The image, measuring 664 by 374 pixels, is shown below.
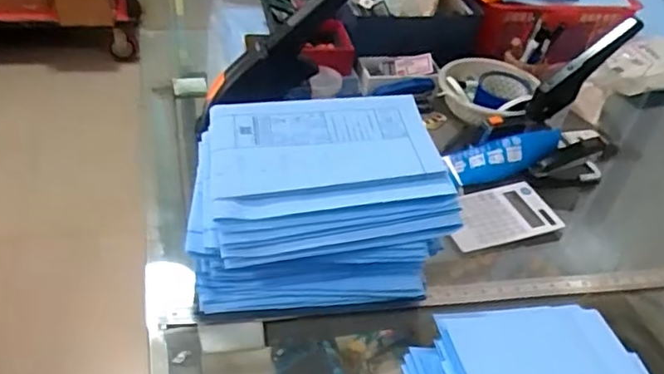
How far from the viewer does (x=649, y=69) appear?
1167 mm

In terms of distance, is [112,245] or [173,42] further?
[112,245]

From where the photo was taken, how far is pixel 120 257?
199.2 cm

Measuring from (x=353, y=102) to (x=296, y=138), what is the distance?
4.87 inches

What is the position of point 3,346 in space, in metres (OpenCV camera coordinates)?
(-1.154, 0.561, 2.071)

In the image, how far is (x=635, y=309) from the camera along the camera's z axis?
1.638 m

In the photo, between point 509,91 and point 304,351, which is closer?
point 509,91

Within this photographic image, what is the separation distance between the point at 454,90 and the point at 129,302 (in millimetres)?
1424

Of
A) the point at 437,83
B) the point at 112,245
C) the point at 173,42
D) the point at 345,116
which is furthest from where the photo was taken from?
the point at 112,245

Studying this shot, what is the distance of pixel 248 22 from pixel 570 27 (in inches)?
27.22

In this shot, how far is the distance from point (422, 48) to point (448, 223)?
1.986ft

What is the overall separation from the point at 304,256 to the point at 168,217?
26.6 centimetres

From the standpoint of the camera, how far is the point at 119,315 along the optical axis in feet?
6.724

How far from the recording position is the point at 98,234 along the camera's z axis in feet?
6.616

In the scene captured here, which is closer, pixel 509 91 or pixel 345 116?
pixel 345 116

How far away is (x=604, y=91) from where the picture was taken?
1219 millimetres

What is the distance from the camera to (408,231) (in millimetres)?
732

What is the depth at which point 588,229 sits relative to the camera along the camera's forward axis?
166.5 cm

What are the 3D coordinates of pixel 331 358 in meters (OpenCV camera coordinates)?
(-0.002, 0.461, 1.603)

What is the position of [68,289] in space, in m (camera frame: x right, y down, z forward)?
(-0.920, 0.358, 2.068)

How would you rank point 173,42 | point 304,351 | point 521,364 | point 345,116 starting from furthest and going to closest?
1. point 304,351
2. point 173,42
3. point 345,116
4. point 521,364

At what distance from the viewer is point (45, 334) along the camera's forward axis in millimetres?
2079

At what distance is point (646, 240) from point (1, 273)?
2066mm
